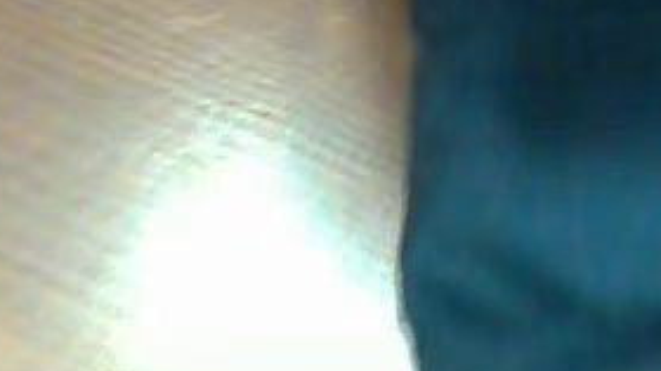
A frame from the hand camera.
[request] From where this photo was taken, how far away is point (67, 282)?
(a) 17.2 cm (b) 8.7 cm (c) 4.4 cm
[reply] (a)
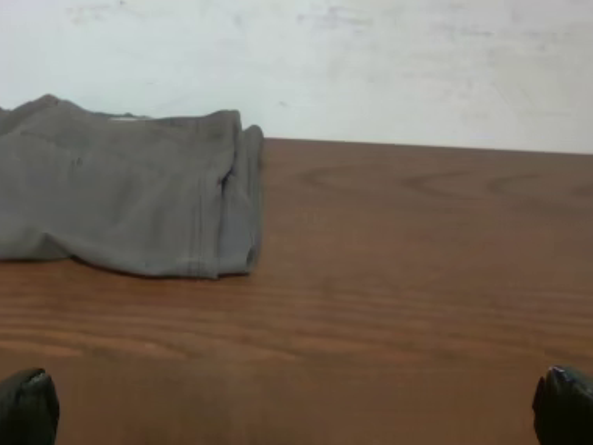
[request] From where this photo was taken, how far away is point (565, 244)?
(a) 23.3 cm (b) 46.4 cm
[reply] (b)
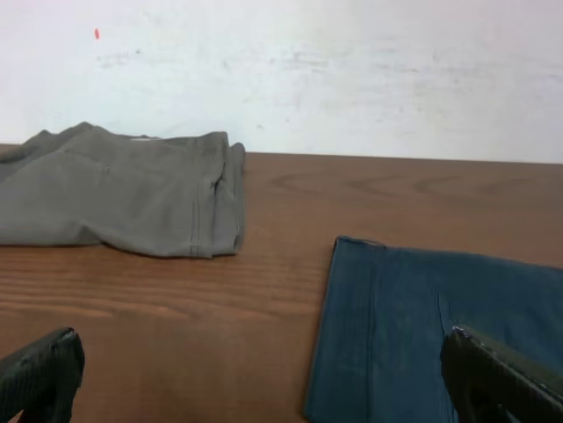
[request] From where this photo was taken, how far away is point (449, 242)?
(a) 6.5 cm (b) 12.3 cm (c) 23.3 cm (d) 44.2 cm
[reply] (d)
